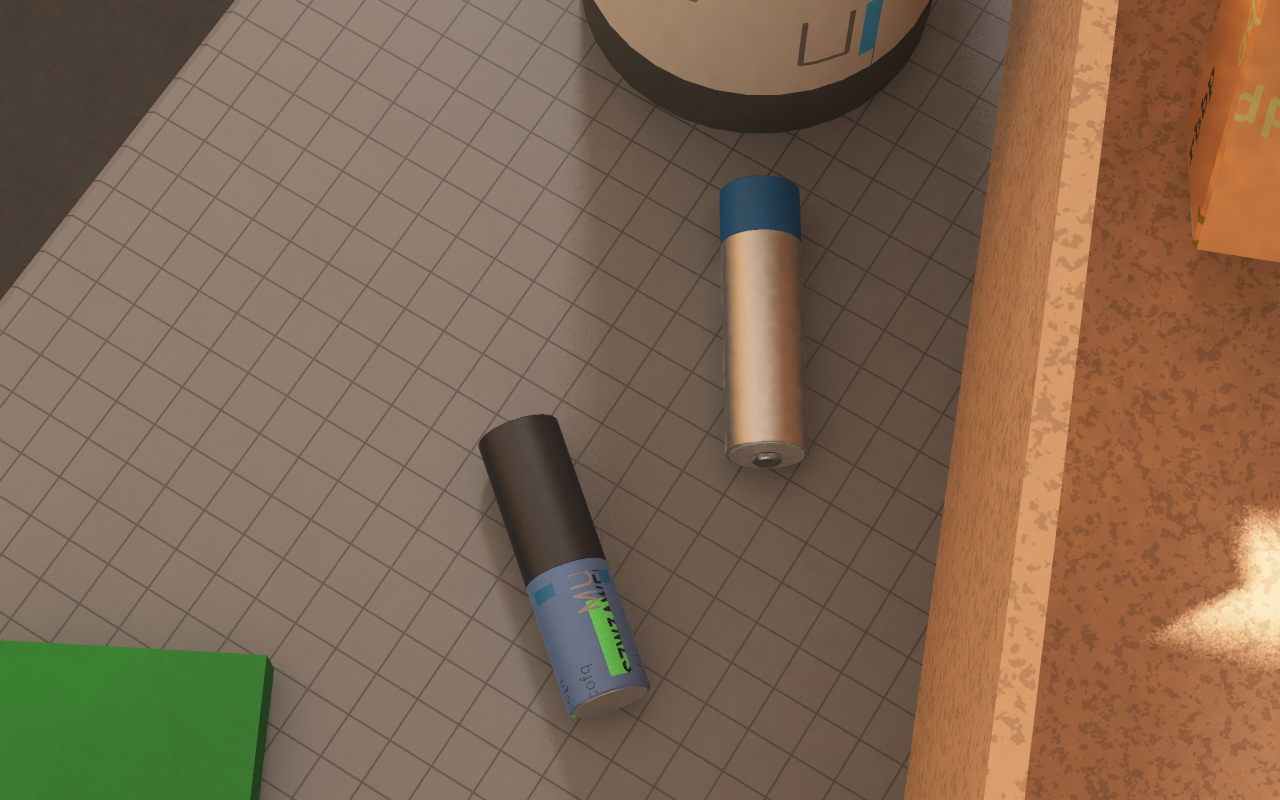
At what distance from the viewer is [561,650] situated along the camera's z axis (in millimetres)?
394

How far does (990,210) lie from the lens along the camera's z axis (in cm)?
42.0

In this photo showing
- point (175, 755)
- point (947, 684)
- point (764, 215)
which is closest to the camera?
point (947, 684)

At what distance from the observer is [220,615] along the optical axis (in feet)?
1.342

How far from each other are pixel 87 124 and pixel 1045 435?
1.137m

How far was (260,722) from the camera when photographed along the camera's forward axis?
1.296 ft

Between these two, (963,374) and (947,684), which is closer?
(947,684)

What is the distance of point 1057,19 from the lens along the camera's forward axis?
34.8 cm

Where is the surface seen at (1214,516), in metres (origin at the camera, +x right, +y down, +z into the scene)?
(0.098, 0.020, 0.412)

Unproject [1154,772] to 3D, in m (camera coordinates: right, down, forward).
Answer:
(0.085, 0.061, 0.397)

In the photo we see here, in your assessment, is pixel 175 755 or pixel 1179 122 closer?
pixel 175 755

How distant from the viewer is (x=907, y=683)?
1.329 feet

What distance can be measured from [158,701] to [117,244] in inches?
3.46

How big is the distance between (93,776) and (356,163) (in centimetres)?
12.1

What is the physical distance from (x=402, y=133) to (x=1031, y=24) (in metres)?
0.118

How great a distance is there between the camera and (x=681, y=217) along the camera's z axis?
0.436 m

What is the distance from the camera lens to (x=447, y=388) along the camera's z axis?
424 mm
